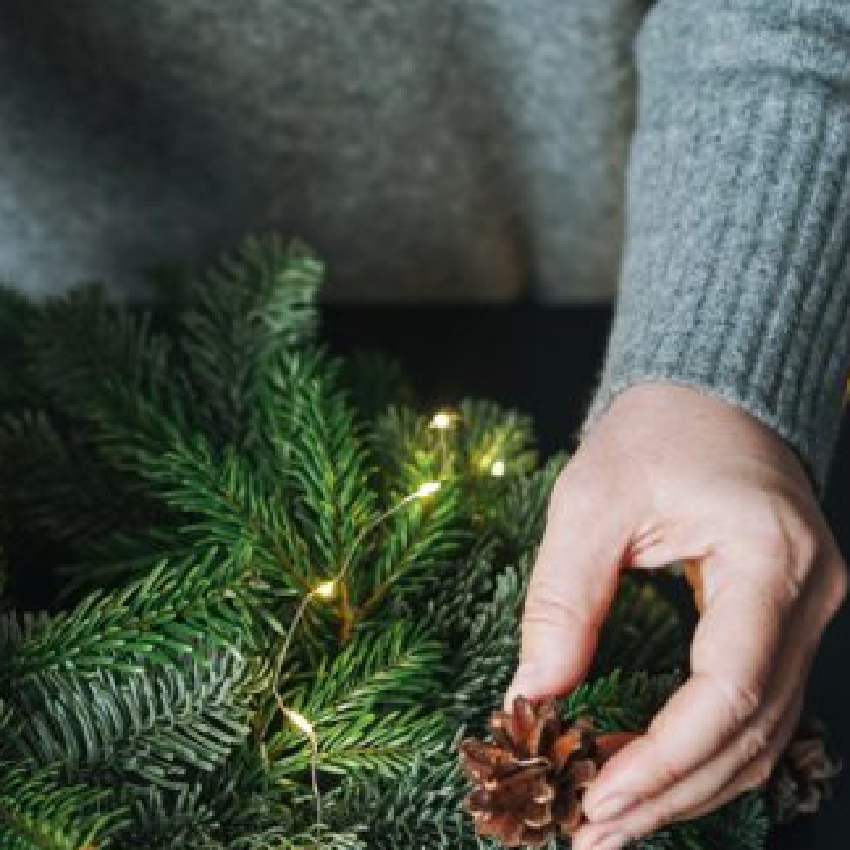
<question>Is the spot at (132, 463) more remote from the camera than the pine cone @ (533, 772)?</question>
<answer>yes</answer>
<question>what depth is the fir wreath at
Give it in mm.</question>
<answer>745</answer>
<question>Farther one, the spot at (502, 486) or the spot at (541, 195)?</question>
<answer>spot at (541, 195)</answer>
<question>What's the as-the-crow-flies distance from the fir wreath @ (169, 754) to the pine cone @ (533, 772)? Give it in mm.</question>
<answer>99</answer>
